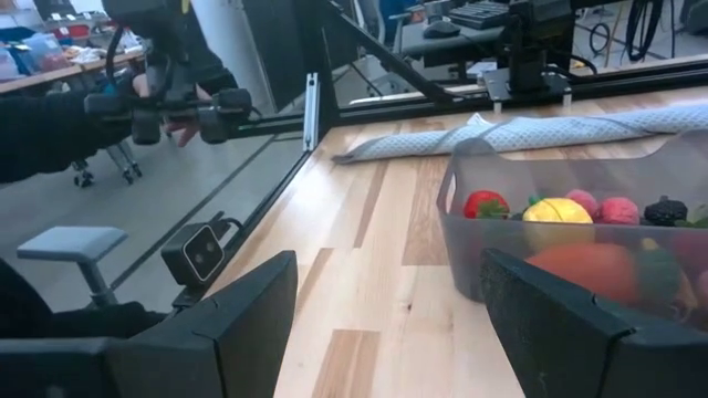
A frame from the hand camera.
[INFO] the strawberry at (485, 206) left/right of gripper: Right.
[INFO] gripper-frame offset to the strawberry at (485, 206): Right by 10.4 cm, down by 5.9 cm, forward by 19.9 cm.
